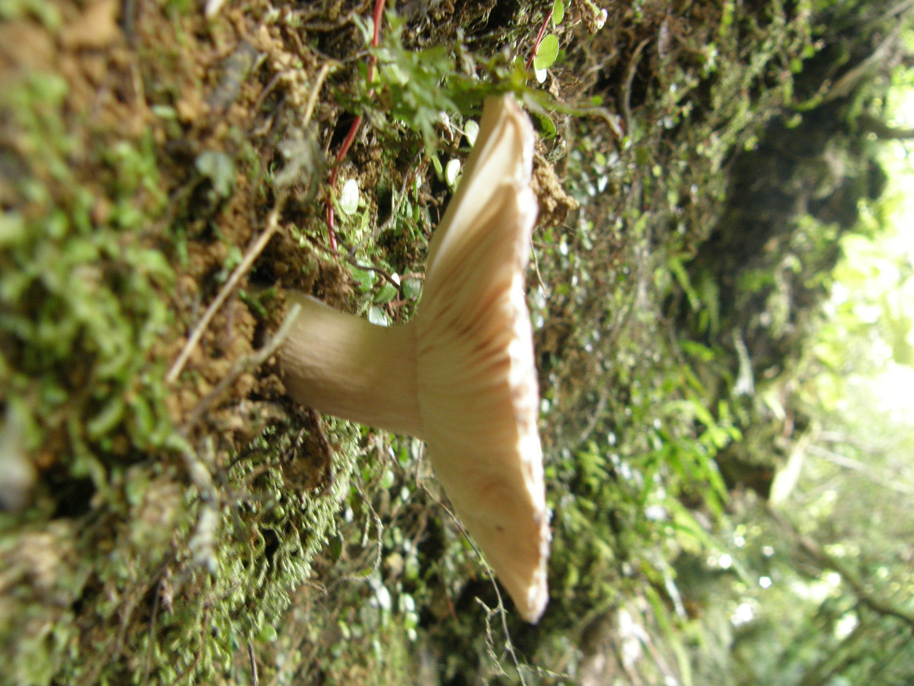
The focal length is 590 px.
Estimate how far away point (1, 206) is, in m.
0.060
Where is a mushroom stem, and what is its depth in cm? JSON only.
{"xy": [353, 367], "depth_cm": 9.9}
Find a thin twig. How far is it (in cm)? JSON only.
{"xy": [226, 290], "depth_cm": 8.3}
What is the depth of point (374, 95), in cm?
10.3
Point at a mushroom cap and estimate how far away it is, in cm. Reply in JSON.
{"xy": [487, 358], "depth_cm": 8.0}
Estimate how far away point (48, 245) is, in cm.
6.2
